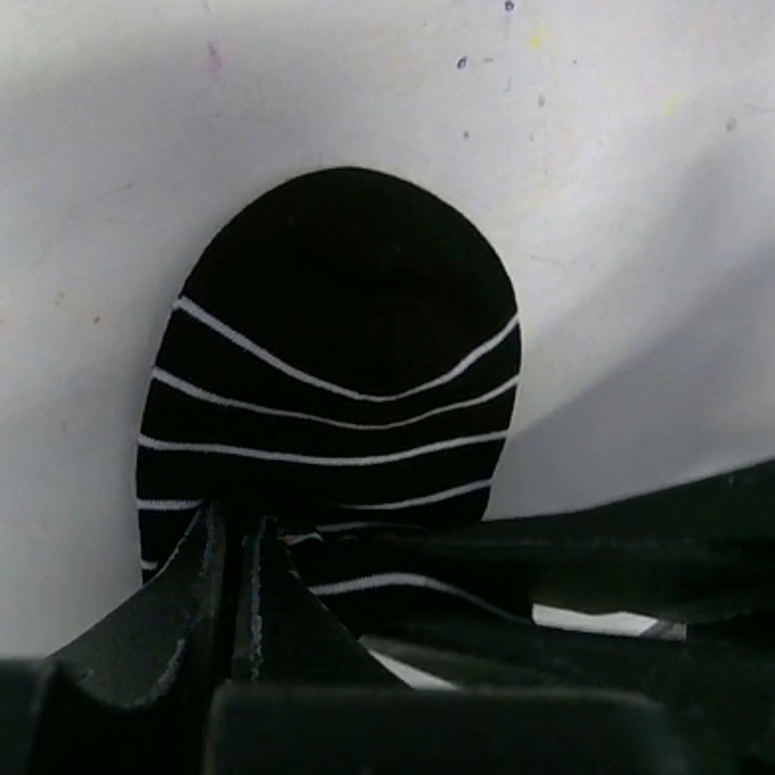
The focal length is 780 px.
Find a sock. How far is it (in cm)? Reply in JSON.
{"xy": [328, 375], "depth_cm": 15.4}
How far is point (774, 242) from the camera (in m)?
0.204
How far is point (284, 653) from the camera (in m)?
0.081
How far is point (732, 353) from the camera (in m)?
0.211
